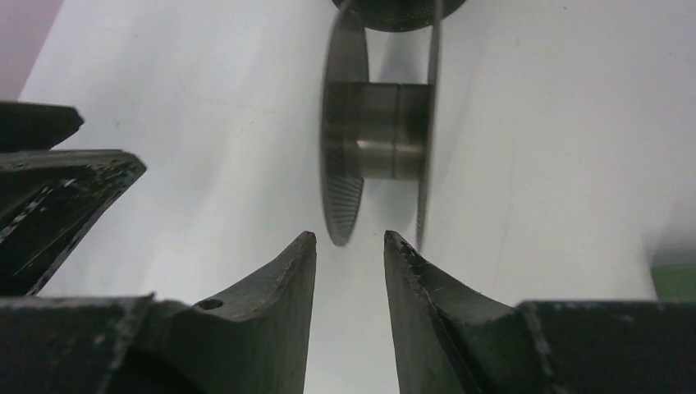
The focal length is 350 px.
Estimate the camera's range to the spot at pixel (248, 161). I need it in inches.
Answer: 16.7 inches
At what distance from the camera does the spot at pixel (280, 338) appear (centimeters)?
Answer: 7.3 centimeters
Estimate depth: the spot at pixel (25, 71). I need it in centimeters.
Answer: 52.1 centimeters
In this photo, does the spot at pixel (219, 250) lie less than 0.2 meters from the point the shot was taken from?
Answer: nope
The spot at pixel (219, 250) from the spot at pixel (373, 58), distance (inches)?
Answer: 11.4 inches
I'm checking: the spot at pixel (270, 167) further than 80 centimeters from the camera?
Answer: nope
